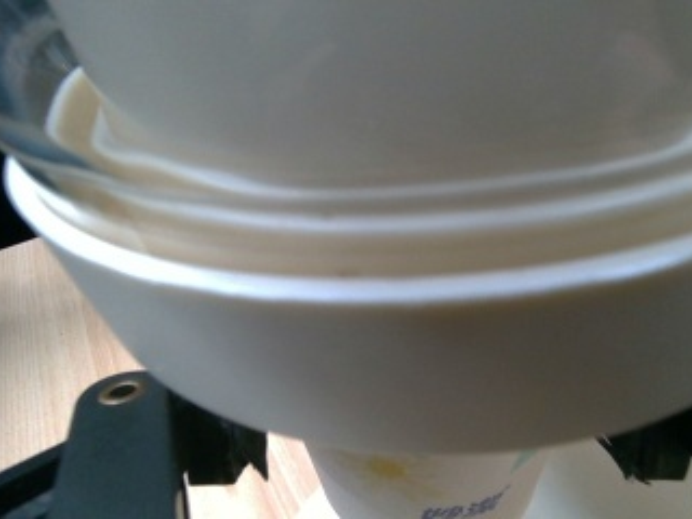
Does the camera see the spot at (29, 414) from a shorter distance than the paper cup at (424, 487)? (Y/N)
N.
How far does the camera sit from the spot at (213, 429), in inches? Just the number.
3.0
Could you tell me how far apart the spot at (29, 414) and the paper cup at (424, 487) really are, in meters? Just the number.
0.276
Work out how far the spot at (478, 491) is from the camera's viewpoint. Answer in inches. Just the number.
2.9
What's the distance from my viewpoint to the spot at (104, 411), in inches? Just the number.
2.6
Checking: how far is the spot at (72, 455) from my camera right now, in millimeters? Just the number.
59
